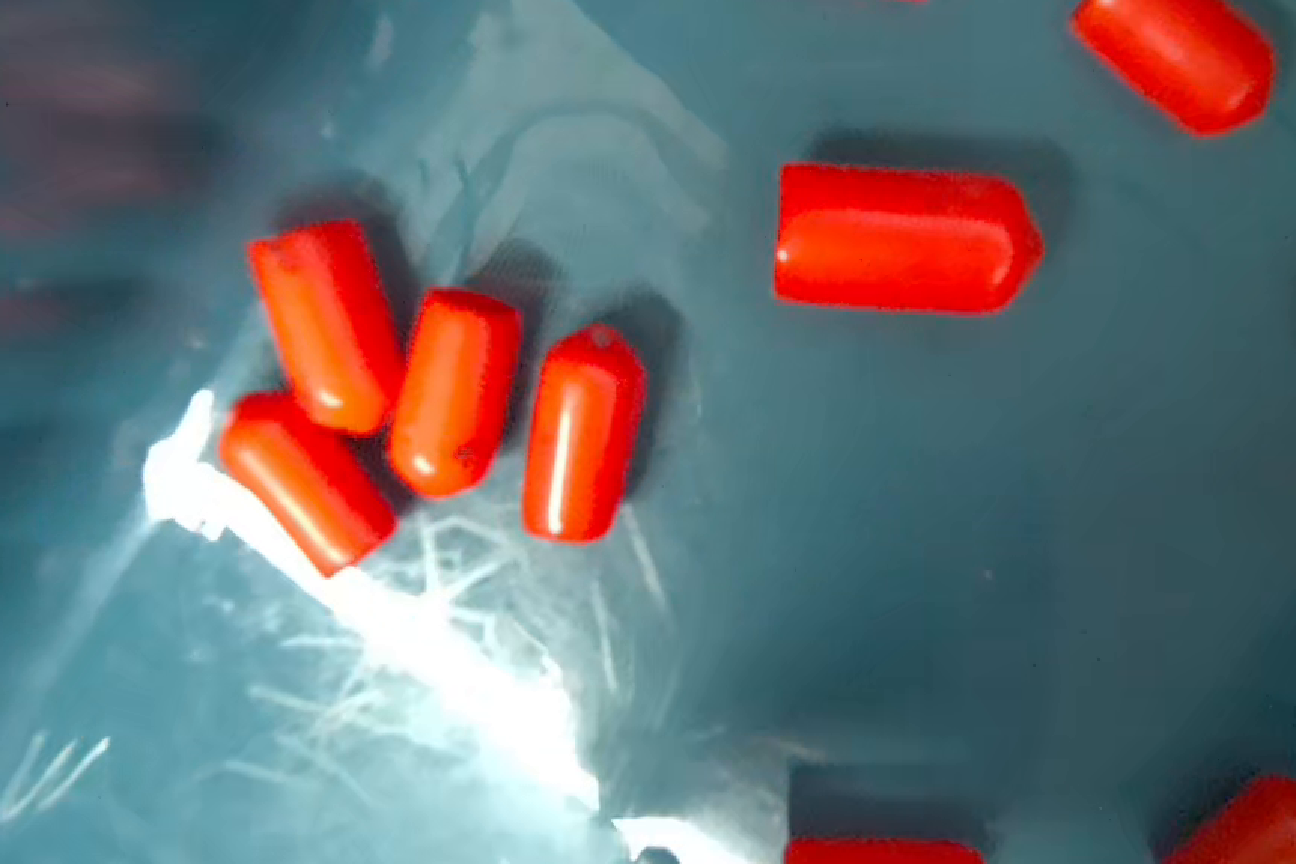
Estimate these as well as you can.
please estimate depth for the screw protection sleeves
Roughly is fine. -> 9cm.
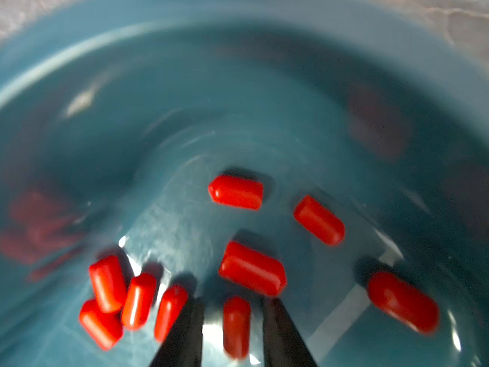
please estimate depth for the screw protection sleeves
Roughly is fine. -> 9cm.
